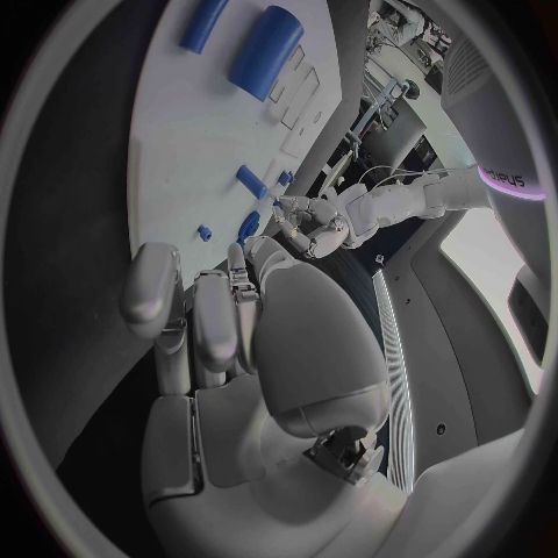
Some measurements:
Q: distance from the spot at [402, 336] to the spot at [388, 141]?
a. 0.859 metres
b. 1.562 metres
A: b
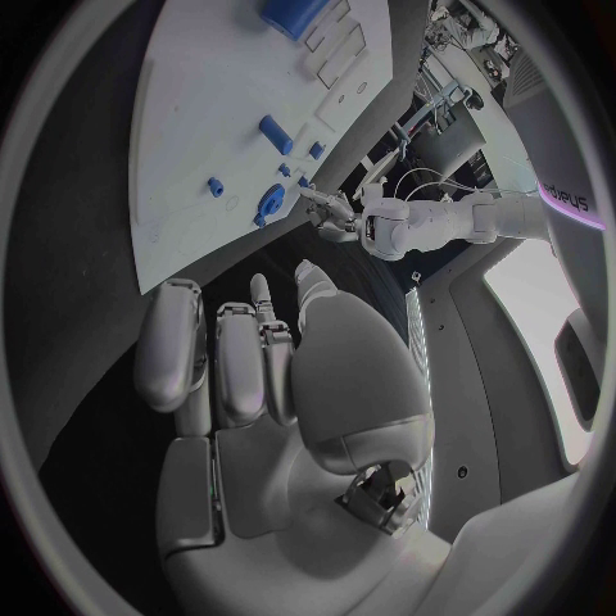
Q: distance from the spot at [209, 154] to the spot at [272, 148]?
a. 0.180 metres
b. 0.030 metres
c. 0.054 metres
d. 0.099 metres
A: d
